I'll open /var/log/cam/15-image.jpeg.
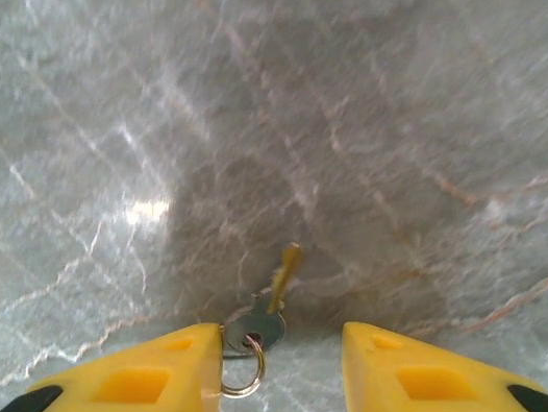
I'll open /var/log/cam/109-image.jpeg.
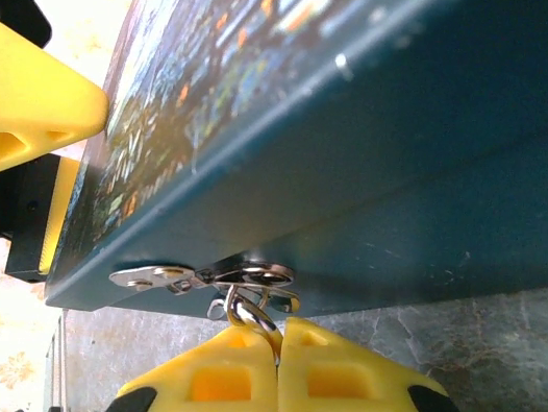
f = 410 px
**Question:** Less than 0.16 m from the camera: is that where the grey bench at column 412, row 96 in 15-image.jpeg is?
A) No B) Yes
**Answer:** B

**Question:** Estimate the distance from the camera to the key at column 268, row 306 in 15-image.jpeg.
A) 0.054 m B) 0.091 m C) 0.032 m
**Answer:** B

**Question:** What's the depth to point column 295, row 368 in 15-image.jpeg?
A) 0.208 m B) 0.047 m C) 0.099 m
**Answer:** C

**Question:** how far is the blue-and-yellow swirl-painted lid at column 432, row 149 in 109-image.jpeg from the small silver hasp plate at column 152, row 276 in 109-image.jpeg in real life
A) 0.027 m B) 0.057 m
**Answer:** B

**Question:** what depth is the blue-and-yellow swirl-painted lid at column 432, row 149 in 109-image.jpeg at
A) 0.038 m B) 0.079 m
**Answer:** A

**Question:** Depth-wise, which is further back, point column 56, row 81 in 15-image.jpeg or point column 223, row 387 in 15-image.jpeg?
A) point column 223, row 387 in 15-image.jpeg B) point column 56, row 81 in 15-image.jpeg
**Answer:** A

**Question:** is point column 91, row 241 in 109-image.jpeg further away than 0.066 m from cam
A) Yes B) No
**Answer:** A

